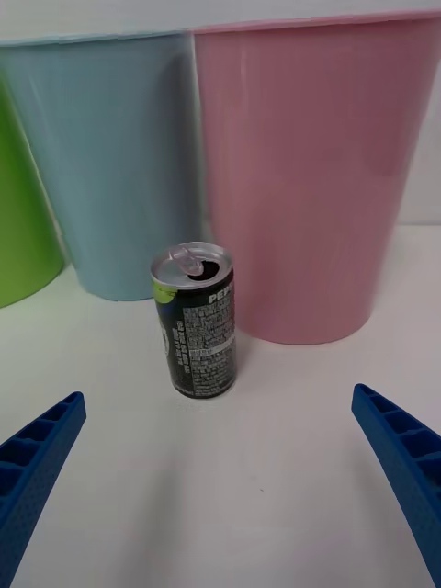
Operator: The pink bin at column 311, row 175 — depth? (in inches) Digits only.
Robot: 8.7
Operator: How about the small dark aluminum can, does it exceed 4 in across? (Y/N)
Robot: N.
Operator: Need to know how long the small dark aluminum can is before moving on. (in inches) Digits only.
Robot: 4.4
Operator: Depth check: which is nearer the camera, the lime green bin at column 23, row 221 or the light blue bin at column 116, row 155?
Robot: light blue bin
